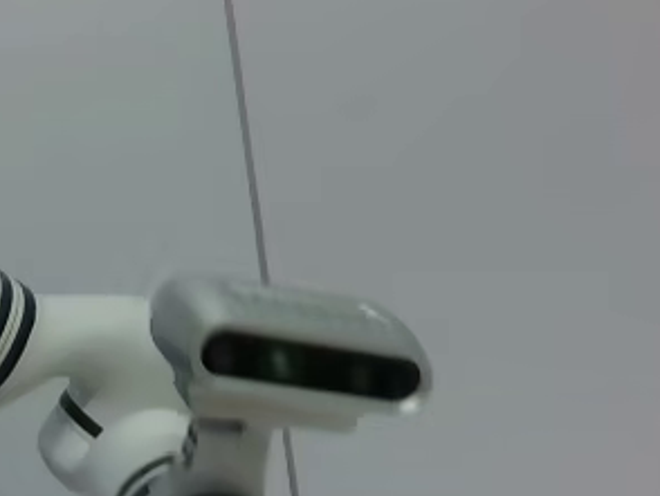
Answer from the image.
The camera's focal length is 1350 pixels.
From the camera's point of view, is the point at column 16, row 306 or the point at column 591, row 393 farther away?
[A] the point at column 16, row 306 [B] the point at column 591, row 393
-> B
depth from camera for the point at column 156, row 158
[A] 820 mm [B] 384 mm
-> A
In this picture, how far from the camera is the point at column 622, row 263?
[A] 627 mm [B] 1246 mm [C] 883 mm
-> C
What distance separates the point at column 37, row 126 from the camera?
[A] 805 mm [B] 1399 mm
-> A
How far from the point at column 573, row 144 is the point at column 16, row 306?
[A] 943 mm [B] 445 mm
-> B
